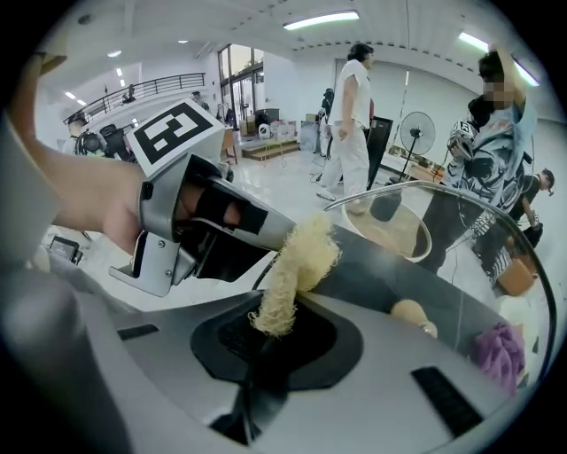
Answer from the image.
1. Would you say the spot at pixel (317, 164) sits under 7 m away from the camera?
Yes
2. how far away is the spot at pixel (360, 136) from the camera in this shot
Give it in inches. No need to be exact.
Its depth is about 39 in.
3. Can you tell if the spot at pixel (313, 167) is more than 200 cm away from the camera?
Yes
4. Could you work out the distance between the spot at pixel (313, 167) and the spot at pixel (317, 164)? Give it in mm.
It comes to 223 mm.
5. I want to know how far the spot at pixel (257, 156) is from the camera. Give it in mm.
About 2798 mm.
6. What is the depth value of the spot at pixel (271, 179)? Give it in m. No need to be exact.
Close to 2.10 m.
